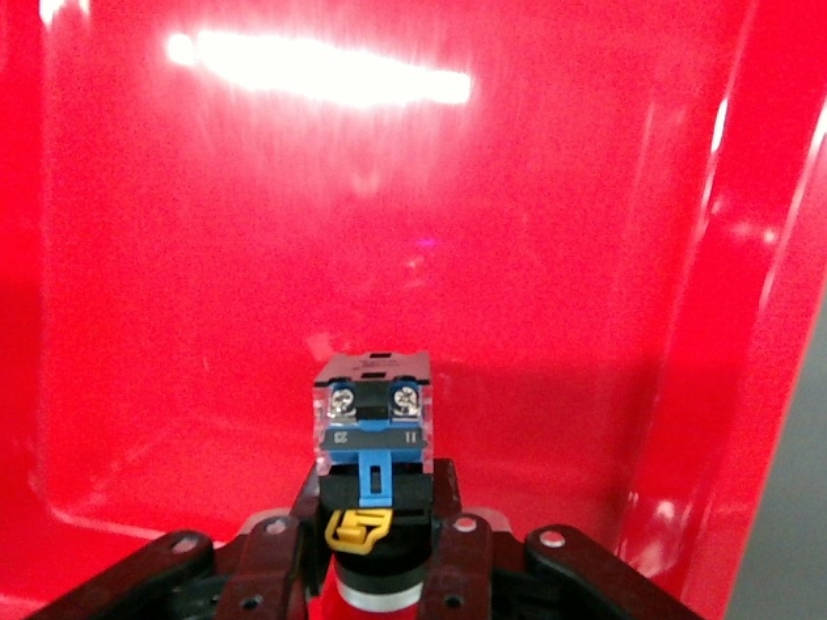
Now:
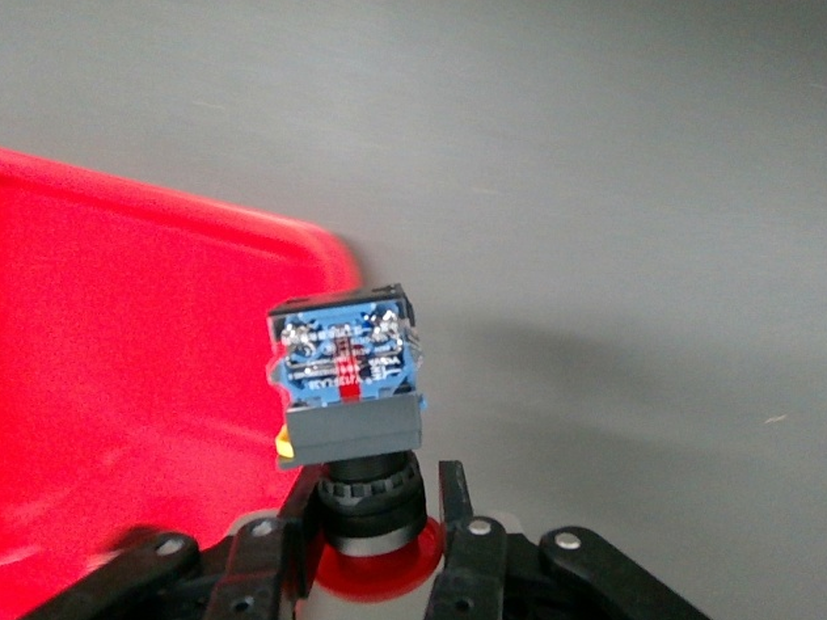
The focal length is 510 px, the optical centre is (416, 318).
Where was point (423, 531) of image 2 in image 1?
moved
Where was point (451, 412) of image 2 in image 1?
out of view
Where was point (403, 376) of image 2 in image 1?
moved
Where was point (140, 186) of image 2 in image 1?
out of view
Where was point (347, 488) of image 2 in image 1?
moved
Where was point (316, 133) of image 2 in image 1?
out of view
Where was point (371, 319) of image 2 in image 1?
moved
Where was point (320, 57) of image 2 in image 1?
out of view
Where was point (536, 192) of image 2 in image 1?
out of view
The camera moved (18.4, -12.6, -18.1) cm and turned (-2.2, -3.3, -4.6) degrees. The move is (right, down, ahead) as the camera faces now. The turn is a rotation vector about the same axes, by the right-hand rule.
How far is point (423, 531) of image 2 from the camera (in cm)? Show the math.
In image 1: it moved, so can't triangulate
Estimated depth ≈ 14.3 cm
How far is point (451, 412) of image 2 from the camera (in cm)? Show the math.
In image 1: out of view, so can't triangulate
Estimated depth ≈ 31.2 cm
